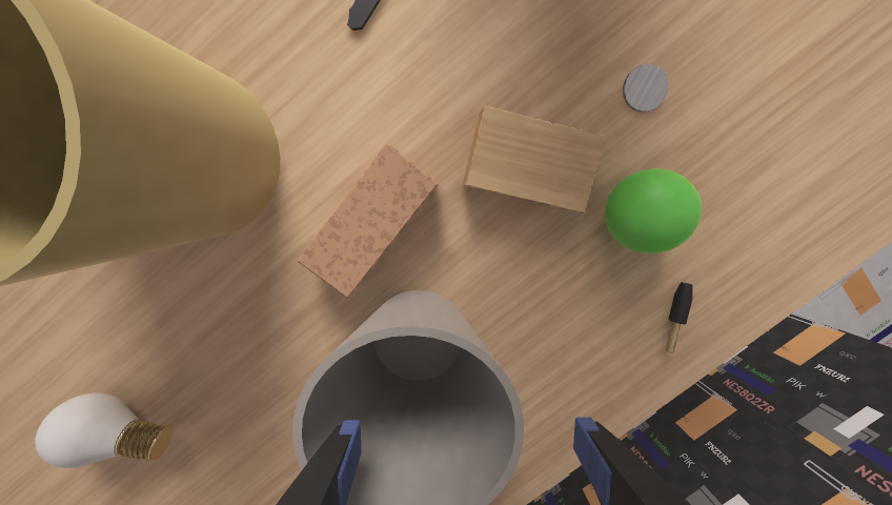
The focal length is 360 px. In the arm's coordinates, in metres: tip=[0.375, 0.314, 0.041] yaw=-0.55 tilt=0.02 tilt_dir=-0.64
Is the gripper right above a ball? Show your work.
Ball: at (653, 210)
Going straight down, the gripper lands at: (455, 347)
Gap right in the picture ≈ 0.082 m
Gap up in the picture ≈ 0.076 m
Picture right, in the arm's axes = (cos(yaw), sin(yaw)) = (cos(-0.55), sin(-0.55)) = (0.853, -0.523)
Picture up, in the arm's axes = (-sin(yaw), cos(yaw)) = (0.523, 0.853)
Move = gap right * picture right + gap up * picture up = 0.082 * (0.853, -0.523) + 0.076 * (0.523, 0.853) = (0.110, 0.022) m
Goal = tip + move = (0.375, 0.314) + (0.110, 0.022) = (0.485, 0.336) m
Distance to move = sqrt(0.110^2 + 0.022^2) = 0.112 m
Lined up (within 0.02 m)? 0.112 >= 0.02, so no
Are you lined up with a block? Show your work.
Block: at (533, 159)
Going straight down, the gripper lands at: (455, 347)
Gap right in the picture ≈ 0.035 m
Gap up in the picture ≈ 0.099 m
Picture right, in the arm's axes = (cos(yaw), sin(yaw)) = (cos(-0.55), sin(-0.55)) = (0.853, -0.523)
Picture up, in the arm's axes = (-sin(yaw), cos(yaw)) = (0.523, 0.853)
Move = gap right * picture right + gap up * picture up = 0.035 * (0.853, -0.523) + 0.099 * (0.523, 0.853) = (0.082, 0.066) m
Goal = tip + move = (0.375, 0.314) + (0.082, 0.066) = (0.457, 0.380) m
Distance to move = sqrt(0.082^2 + 0.066^2) = 0.105 m
Lined up (within 0.02 m)? 0.105 >= 0.02, so no
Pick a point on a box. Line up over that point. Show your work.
Box: at (367, 221)
Going straight down, the gripper lands at: (455, 347)
Gap right in the picture ≈ -0.040 m
Gap up in the picture ≈ 0.071 m
Picture right, in the arm's axes = (cos(yaw), sin(yaw)) = (cos(-0.55), sin(-0.55)) = (0.853, -0.523)
Picture up, in the arm's axes = (-sin(yaw), cos(yaw)) = (0.523, 0.853)
Move = gap right * picture right + gap up * picture up = -0.040 * (0.853, -0.523) + 0.071 * (0.523, 0.853) = (0.003, 0.081) m
Goal = tip + move = (0.375, 0.314) + (0.003, 0.081) = (0.378, 0.395) m
Distance to move = sqrt(0.003^2 + 0.081^2) = 0.081 m
Lined up before the move (within 0.02 m)? 0.081 >= 0.02, so no
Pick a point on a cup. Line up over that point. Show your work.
Cup: at (416, 407)
Going straight down, the gripper lands at: (455, 347)
Gap right in the picture ≈ -0.021 m
Gap up in the picture ≈ -0.021 m
Picture right, in the arm's axes = (cos(yaw), sin(yaw)) = (cos(-0.55), sin(-0.55)) = (0.853, -0.523)
Picture up, in the arm's axes = (-sin(yaw), cos(yaw)) = (0.523, 0.853)
Move = gap right * picture right + gap up * picture up = -0.021 * (0.853, -0.523) + (-0.021) * (0.523, 0.853) = (-0.029, -0.007) m
Goal = tip + move = (0.375, 0.314) + (-0.029, -0.007) = (0.346, 0.307) m
Distance to move = sqrt((-0.029)^2 + (-0.007)^2) = 0.030 m
Lined up before the move (within 0.02 m)? 0.030 >= 0.02, so no
